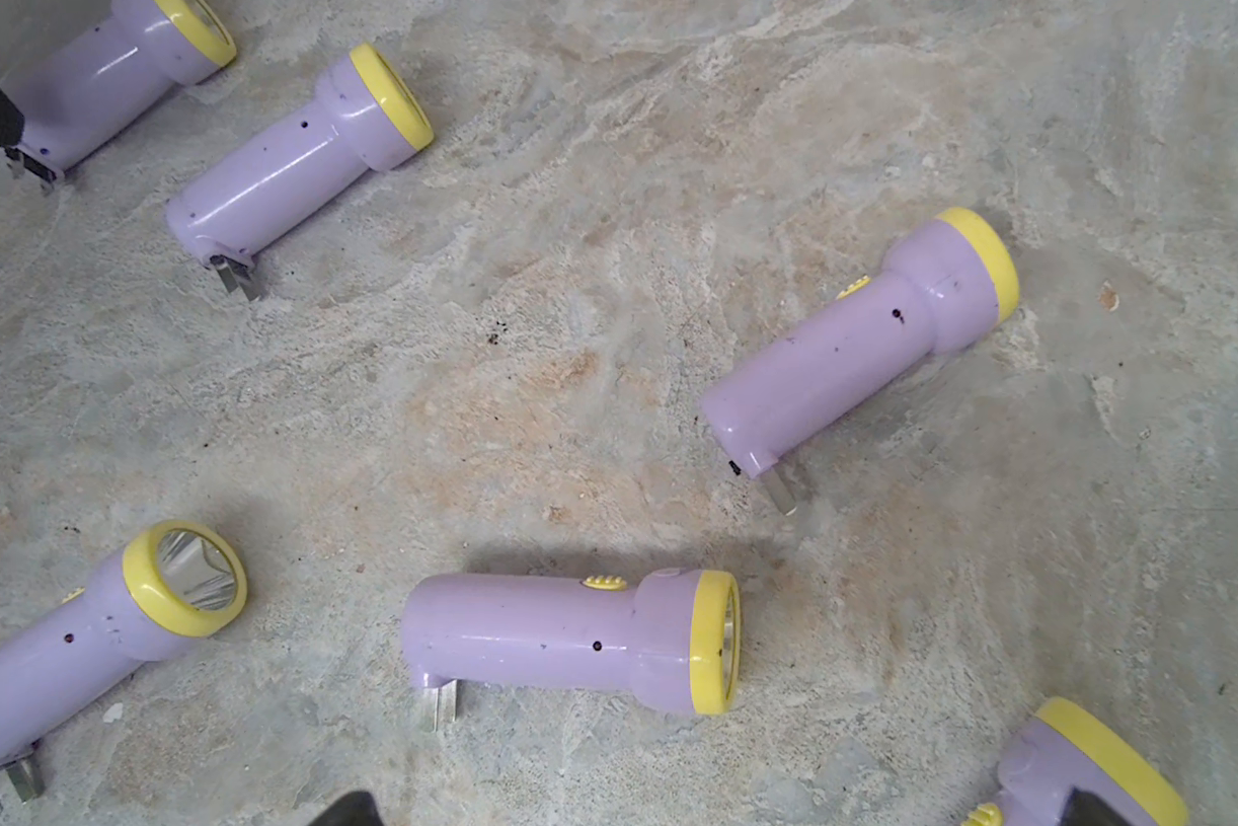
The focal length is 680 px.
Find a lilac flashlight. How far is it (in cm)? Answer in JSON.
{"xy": [364, 128], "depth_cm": 31.4}
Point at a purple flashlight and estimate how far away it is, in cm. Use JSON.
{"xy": [944, 288], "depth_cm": 24.6}
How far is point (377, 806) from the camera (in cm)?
26.6
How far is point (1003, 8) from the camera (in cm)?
32.6
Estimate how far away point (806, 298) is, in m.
0.30
